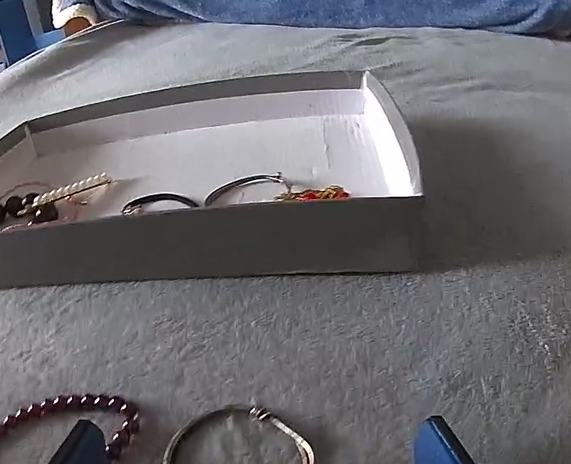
Q1. What's the camera depth reading for pixel <1, 164> in centimetres? Answer in JSON.
A1. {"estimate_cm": 32.3}

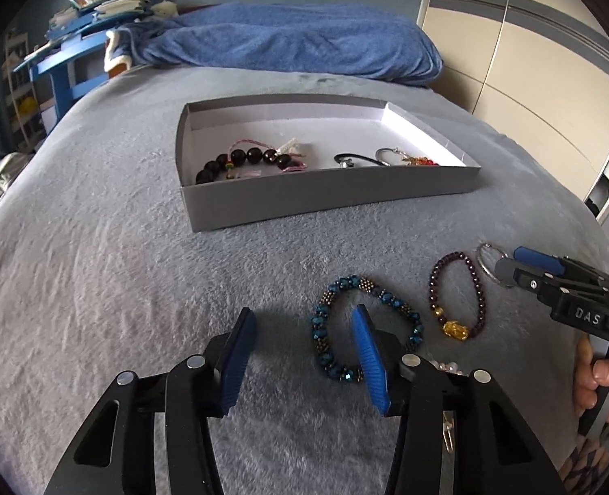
Q2. What's the camera depth reading for pixel <428, 234> in centimetres? Answer in JSON.
A2. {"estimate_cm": 18.0}

